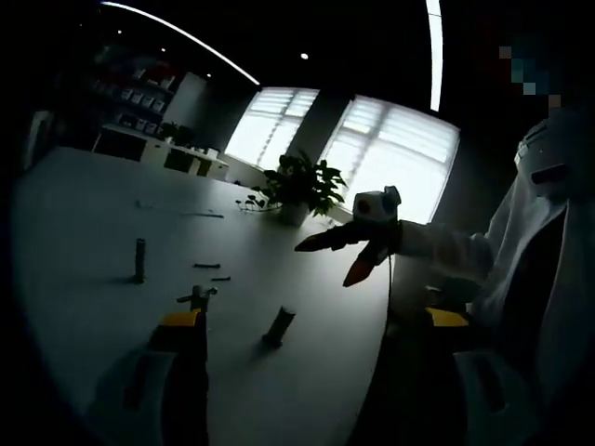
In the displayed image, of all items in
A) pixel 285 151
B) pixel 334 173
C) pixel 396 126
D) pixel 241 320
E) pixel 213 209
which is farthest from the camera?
pixel 285 151

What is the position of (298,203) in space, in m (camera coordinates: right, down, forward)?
(-0.052, -0.103, 0.889)

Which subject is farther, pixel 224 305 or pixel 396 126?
pixel 396 126

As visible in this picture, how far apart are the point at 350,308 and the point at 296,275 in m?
0.153

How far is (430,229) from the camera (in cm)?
33.4

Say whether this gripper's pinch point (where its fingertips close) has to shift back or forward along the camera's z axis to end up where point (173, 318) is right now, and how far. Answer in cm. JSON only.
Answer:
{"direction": "back", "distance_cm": 4.0}

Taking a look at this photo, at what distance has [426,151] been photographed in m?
2.161

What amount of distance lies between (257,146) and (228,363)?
3.800 meters

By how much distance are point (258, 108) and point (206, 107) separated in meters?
1.925

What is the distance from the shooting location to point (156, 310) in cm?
17.0

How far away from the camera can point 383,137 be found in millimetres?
2425

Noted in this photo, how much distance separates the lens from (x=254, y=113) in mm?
3590

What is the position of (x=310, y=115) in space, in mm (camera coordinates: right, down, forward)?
(10, -1835, 2889)

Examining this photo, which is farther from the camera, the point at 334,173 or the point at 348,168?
the point at 348,168

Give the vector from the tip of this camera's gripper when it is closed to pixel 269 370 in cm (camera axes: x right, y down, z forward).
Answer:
(-5.2, 11.0, 6.6)

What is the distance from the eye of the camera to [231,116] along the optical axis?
12.709 feet

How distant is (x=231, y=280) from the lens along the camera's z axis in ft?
1.063

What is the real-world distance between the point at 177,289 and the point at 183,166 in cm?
411.5

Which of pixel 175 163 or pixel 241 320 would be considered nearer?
pixel 241 320

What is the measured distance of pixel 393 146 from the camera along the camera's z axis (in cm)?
236.2

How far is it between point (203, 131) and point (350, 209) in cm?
452.2

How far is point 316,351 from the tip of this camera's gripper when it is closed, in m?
0.180

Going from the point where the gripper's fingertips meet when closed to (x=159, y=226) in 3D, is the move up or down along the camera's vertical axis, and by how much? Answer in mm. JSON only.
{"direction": "up", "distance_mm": 59}

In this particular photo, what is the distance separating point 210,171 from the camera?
9.274 ft

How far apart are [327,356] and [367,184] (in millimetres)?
2503

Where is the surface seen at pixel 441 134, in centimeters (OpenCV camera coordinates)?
(179.5, -127.0, 204.5)

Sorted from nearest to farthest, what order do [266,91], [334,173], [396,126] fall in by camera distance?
[334,173], [396,126], [266,91]
